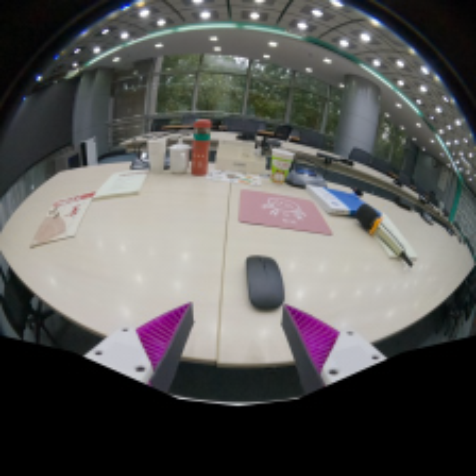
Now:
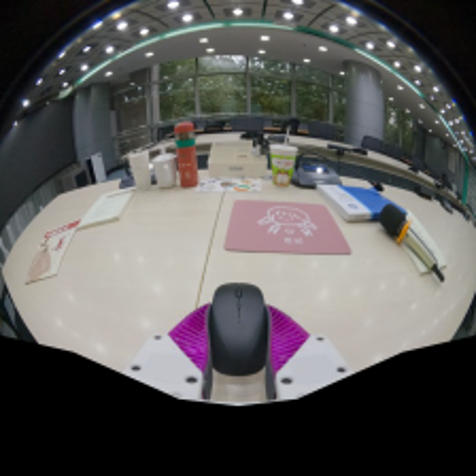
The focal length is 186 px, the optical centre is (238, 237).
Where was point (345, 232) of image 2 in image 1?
[327, 221]
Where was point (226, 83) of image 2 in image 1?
[224, 82]
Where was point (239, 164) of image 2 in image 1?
[242, 161]
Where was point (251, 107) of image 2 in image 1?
[246, 108]
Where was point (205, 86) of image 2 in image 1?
[203, 82]
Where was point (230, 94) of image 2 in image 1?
[226, 93]
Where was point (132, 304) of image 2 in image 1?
[169, 255]
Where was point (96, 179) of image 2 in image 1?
[88, 163]
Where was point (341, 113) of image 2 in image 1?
[333, 124]
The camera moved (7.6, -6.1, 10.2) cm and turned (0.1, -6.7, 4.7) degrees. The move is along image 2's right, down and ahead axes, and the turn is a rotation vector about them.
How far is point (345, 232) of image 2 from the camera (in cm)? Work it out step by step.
Same point in image 1: (327, 221)
Lens distortion: too large to triangulate
Depth by eye ≈ 38.4 cm
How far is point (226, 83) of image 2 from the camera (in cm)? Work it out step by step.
Same point in image 1: (224, 82)
Lens distortion: too large to triangulate
Depth by eye ≈ 360.4 cm
